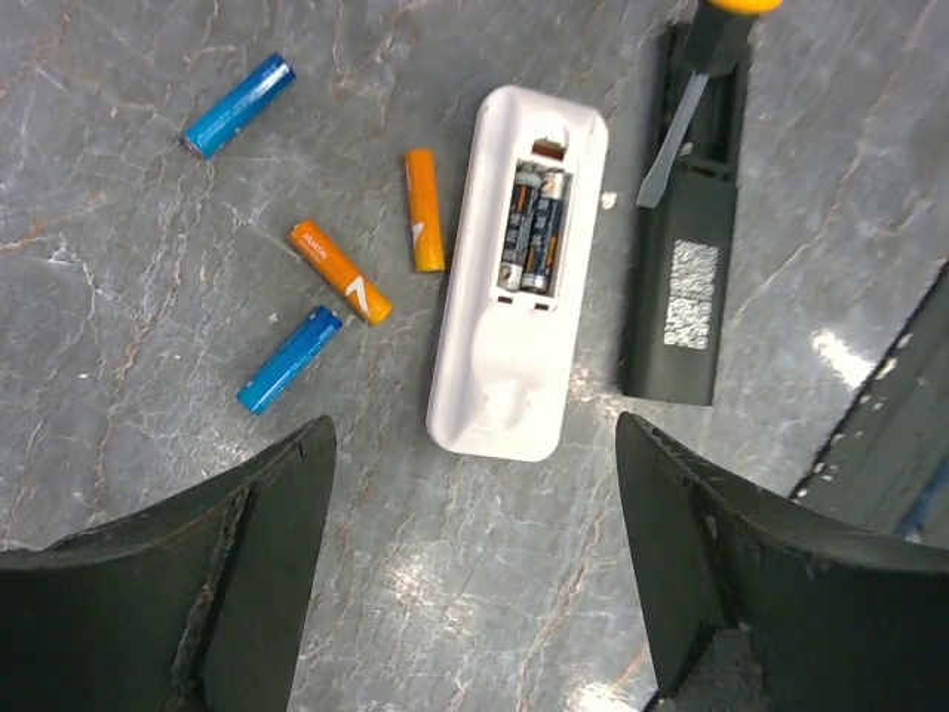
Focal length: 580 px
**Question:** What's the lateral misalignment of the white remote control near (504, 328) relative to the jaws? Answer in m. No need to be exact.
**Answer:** Right 0.01 metres

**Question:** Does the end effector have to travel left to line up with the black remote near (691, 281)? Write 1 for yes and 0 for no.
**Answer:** 0

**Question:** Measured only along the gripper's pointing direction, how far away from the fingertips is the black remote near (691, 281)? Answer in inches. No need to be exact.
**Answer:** About 3 inches

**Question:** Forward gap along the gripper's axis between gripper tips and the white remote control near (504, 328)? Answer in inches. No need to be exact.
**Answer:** About 2 inches

